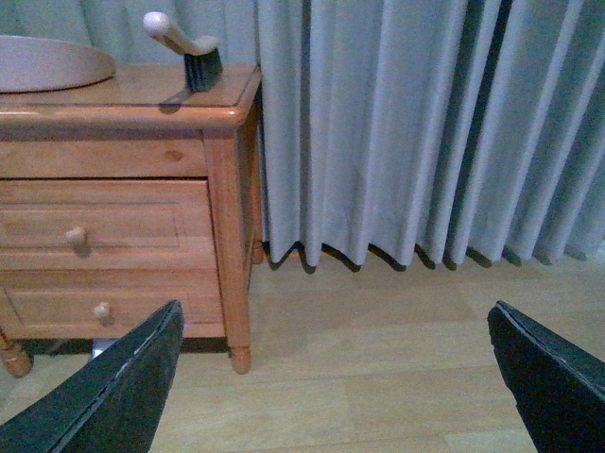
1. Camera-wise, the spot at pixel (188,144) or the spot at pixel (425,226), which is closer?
spot at pixel (188,144)
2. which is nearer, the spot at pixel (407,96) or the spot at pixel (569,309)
spot at pixel (407,96)
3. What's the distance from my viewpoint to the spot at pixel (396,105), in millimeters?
801
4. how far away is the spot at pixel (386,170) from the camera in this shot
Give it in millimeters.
864
